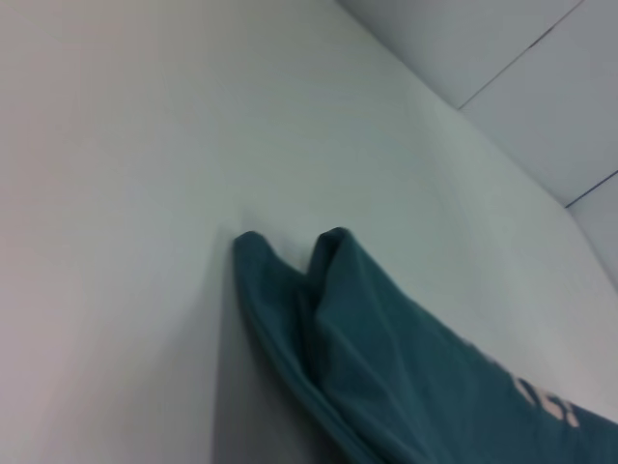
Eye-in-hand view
Operator: how far the point at (589, 175) from the point at (560, 111)
[inches] A rough figure will do. Return JSON.
Robot: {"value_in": 8}
Operator: From the camera, how far is the point at (265, 220) in inches? A rough figure will do. Return JSON.
Robot: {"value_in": 15}
Operator: For this image, determine the depth of the point at (524, 140). [inches] A rough figure will do. Return JSON.
Robot: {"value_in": 44}
Operator: Which is nearer to the camera, would you say: the point at (589, 175) or the point at (108, 434)? Return JSON.
Robot: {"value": "point at (108, 434)"}
Operator: In this picture, how far from the camera is the point at (387, 285) in inches? A rough figure will do. Return JSON.
Robot: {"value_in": 16}
Operator: How far does the point at (560, 111) lie from the point of view of this shot in inches? A rough figure will do. Return JSON.
Robot: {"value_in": 43}
Operator: distance from the point at (285, 320) to the point at (108, 434) in inches? A rough figure will do. Return JSON.
Robot: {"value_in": 5}
Operator: Estimate depth: the point at (285, 320). [inches] A rough figure will do. Return JSON.
Robot: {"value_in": 13}
